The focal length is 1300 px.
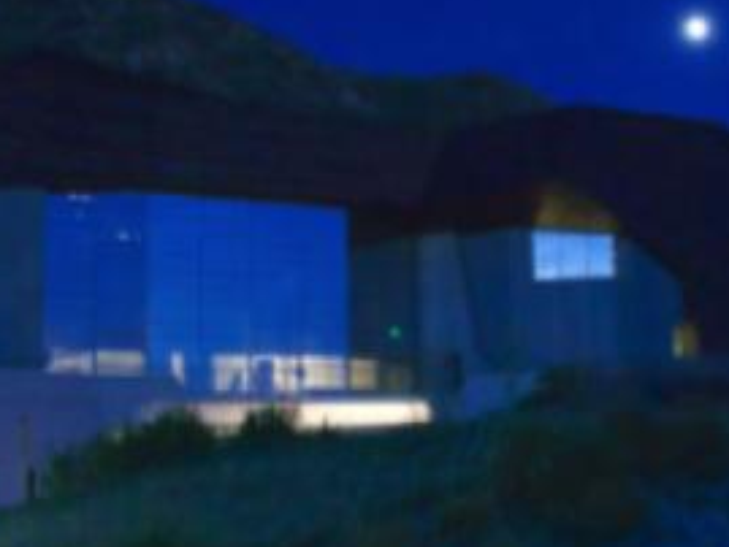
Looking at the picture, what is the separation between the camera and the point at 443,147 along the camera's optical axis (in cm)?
3609

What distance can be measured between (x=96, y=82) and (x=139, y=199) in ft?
9.66

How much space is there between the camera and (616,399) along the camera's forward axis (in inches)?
832

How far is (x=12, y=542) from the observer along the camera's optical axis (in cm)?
977

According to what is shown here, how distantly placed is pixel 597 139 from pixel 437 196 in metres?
4.85

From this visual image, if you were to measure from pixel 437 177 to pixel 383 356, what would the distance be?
206 inches

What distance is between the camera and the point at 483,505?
9.80 metres

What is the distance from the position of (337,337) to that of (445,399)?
3.32m

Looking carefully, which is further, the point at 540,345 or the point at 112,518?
the point at 540,345

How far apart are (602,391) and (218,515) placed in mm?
14721

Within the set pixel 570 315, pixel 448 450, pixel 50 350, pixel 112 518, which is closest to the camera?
pixel 112 518

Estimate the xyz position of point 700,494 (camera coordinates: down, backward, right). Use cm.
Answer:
(213, -1261, 324)

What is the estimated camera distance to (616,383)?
83.9ft

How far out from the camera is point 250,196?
105 feet

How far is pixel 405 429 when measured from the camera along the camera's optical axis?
52.1 feet

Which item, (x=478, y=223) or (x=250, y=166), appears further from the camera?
(x=478, y=223)

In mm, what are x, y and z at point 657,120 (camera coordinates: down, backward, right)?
(-4539, -38320, 8674)

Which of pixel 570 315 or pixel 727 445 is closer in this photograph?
pixel 727 445

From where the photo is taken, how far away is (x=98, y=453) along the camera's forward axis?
48.6 ft

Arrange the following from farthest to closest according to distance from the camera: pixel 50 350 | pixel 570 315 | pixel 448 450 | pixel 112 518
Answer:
pixel 570 315
pixel 50 350
pixel 448 450
pixel 112 518

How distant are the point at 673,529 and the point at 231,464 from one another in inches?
191

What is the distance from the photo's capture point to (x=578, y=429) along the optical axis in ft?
43.6

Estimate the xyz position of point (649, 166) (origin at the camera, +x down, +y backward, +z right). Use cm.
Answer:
(-311, -3763, 827)
